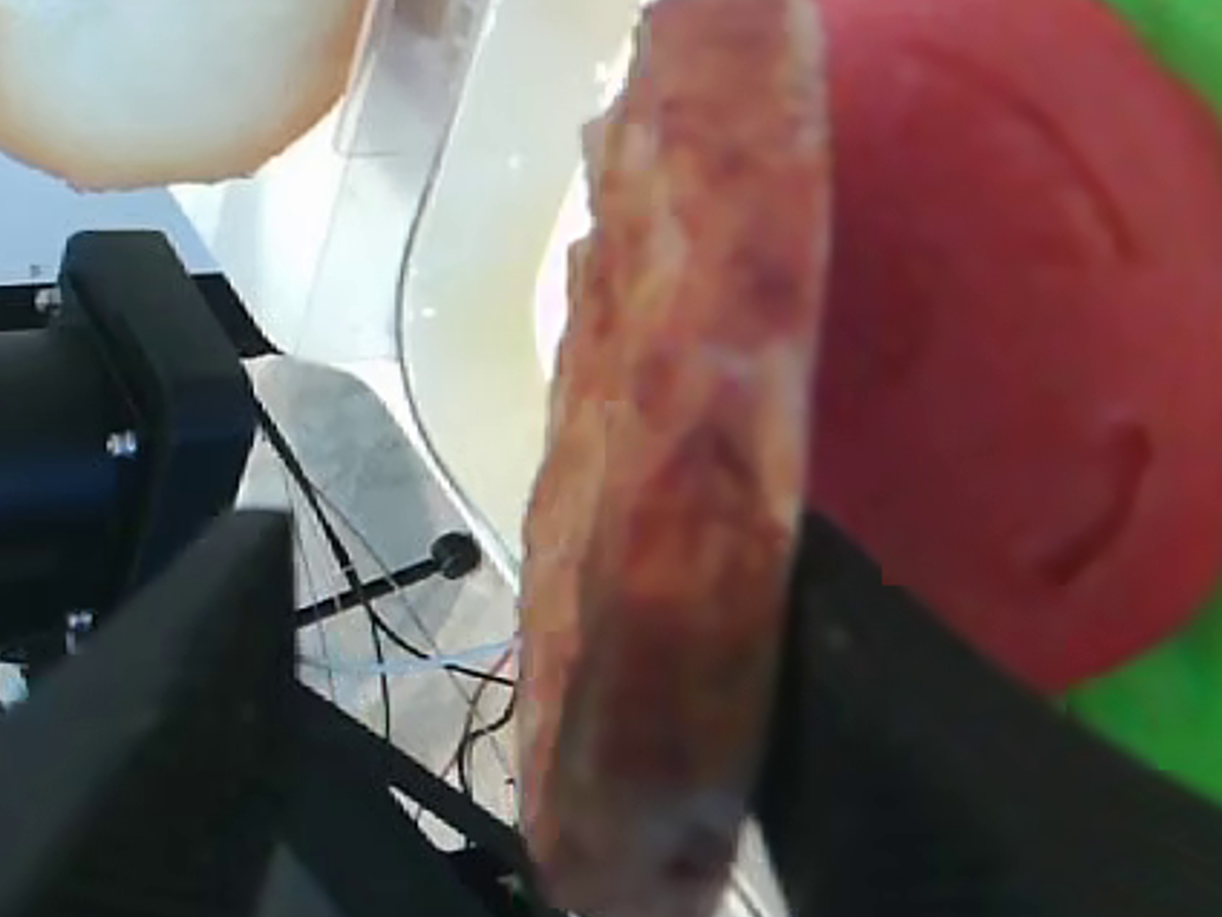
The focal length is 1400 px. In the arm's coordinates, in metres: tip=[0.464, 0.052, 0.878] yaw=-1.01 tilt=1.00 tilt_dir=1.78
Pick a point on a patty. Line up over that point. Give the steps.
Patty: at (670, 442)
Spot straight below the gripper: (930, 520)
Error right in the picture ≈ 0.021 m (as if seen from straight overhead; perspective puts the point's pixel left of the landing spot)
Error up in the picture ≈ 0.018 m
Picture right, in the arm's axes = (cos(yaw), sin(yaw)) = (cos(-1.01), sin(-1.01)) = (0.532, -0.847)
Picture up, in the arm's axes = (-sin(yaw), cos(yaw)) = (0.847, 0.532)
Move = error right * picture right + error up * picture up = 0.021 * (0.532, -0.847) + 0.018 * (0.847, 0.532) = (0.026, -0.008) m
New position = tip + move = (0.464, 0.052) + (0.026, -0.008) = (0.490, 0.044) m
Distance to move = sqrt(0.026^2 + (-0.008)^2) = 0.027 m
Lined up to begin with (within 0.02 m)? 0.027 >= 0.02, so no
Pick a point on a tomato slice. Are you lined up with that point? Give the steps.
Tomato slice: at (1036, 309)
Spot straight below the gripper: (930, 520)
Error right in the picture ≈ 0.013 m
Error up in the picture ≈ 0.024 m
Picture right, in the arm's axes = (cos(yaw), sin(yaw)) = (cos(-1.01), sin(-1.01)) = (0.532, -0.847)
Picture up, in the arm's axes = (-sin(yaw), cos(yaw)) = (0.847, 0.532)
Move = error right * picture right + error up * picture up = 0.013 * (0.532, -0.847) + 0.024 * (0.847, 0.532) = (0.027, 0.002) m
New position = tip + move = (0.464, 0.052) + (0.027, 0.002) = (0.491, 0.054) m
Distance to move = sqrt(0.027^2 + 0.002^2) = 0.027 m
Lined up (within 0.02 m)? 0.027 >= 0.02, so no
